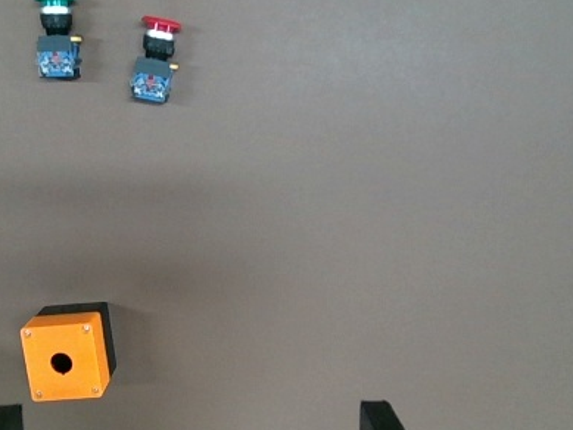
### Along the viewing direction, how far away is the spot at (271, 142)? No need to be exact.
0.57 metres

### How far is the spot at (158, 52) away from the spot at (430, 336)? No need to be exact.
0.41 metres

### Find the depth of the spot at (102, 382). No need to be exact.
0.55 metres

### please estimate depth for the spot at (566, 21)
No need to be exact.
0.56 metres

### Of the spot at (158, 52) and the spot at (430, 336), which one is farther from the camera?
the spot at (430, 336)

